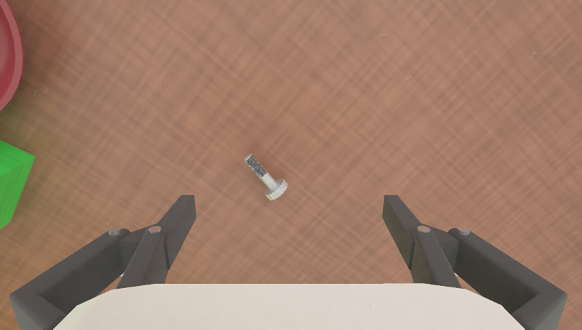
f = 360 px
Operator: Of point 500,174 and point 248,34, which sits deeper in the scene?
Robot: point 500,174
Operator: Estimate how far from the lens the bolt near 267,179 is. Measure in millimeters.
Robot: 203 mm
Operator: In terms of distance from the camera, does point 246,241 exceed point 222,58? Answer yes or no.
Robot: yes
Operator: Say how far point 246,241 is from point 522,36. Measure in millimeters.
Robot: 197 mm
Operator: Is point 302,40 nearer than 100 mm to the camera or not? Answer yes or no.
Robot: no
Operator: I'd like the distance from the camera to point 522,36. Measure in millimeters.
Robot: 192 mm
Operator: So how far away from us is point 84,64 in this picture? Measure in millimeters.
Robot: 185 mm
